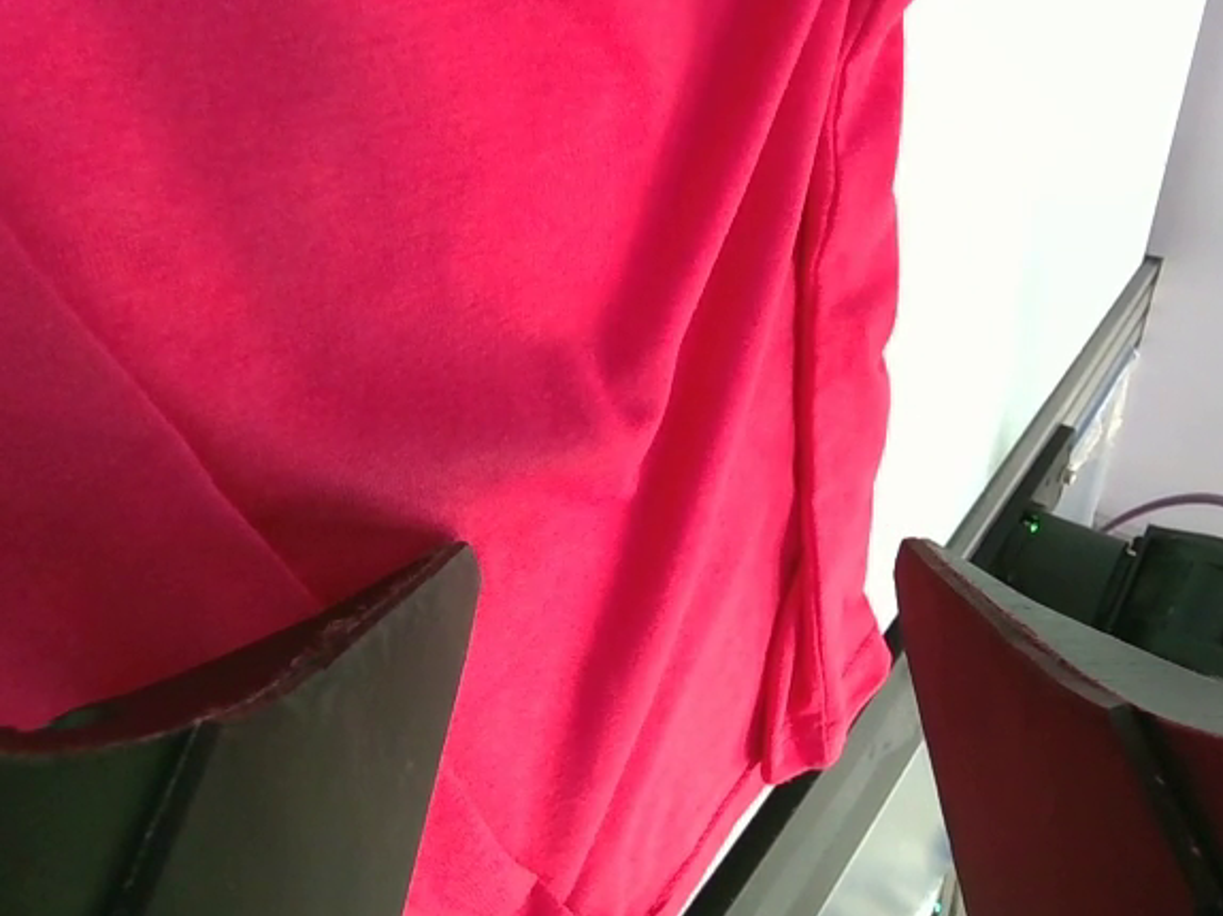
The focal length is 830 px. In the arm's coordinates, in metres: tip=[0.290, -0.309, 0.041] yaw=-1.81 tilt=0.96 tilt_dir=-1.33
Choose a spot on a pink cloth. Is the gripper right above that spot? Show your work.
Pink cloth: at (405, 248)
Spot straight below the gripper: (565, 500)
Error right in the picture ≈ -0.028 m
Error up in the picture ≈ 0.057 m
Picture right, in the arm's axes = (cos(yaw), sin(yaw)) = (cos(-1.81), sin(-1.81)) = (-0.237, -0.972)
Picture up, in the arm's axes = (-sin(yaw), cos(yaw)) = (0.972, -0.237)
Move = error right * picture right + error up * picture up = -0.028 * (-0.237, -0.972) + 0.057 * (0.972, -0.237) = (0.062, 0.014) m
New position = tip + move = (0.290, -0.309) + (0.062, 0.014) = (0.352, -0.295) m
Length of the move = sqrt(0.062^2 + 0.014^2) = 0.064 m
Lined up (within 0.02 m)? 0.064 >= 0.02, so no
